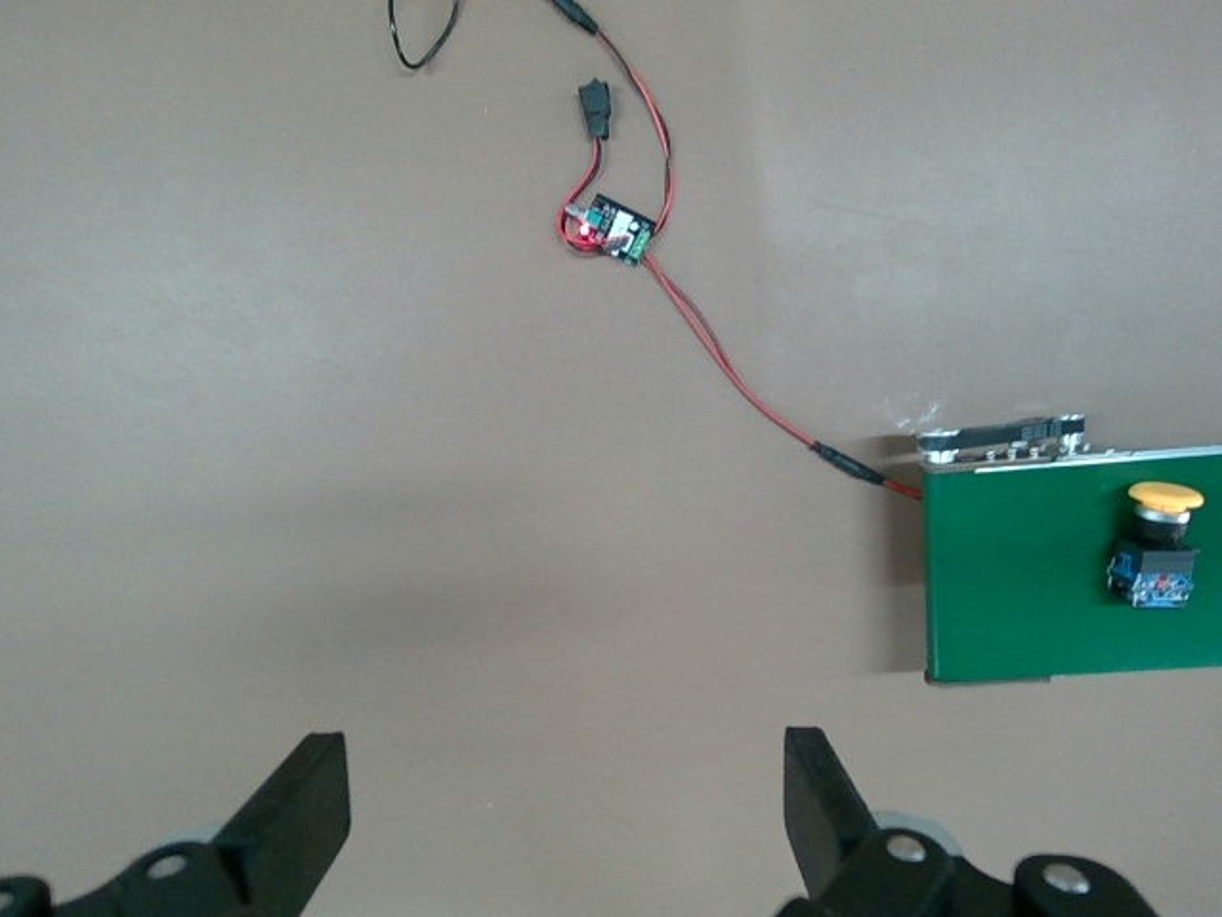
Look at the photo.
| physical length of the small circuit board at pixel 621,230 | 5.2 centimeters |
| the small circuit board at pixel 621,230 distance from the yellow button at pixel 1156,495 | 39.8 centimeters |
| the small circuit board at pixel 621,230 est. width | 3.4 centimeters |
